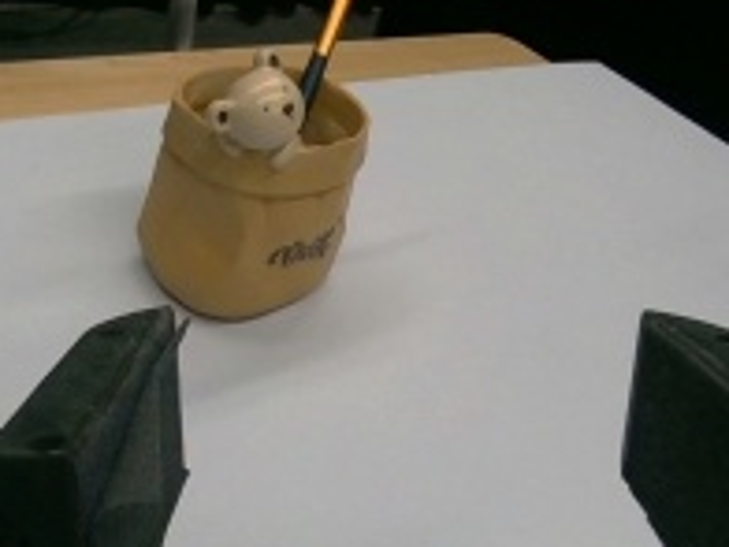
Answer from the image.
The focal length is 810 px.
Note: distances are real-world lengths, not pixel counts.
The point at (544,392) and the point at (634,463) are 0.25 metres apart.
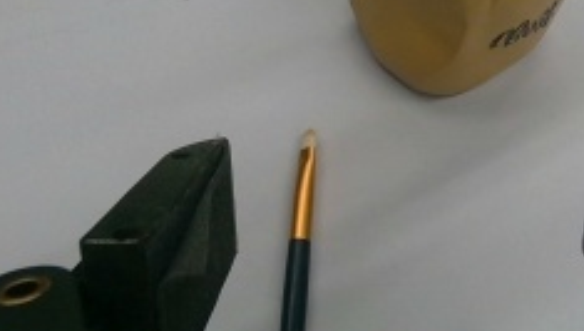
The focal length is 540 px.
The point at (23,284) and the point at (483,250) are 0.15 metres apart.
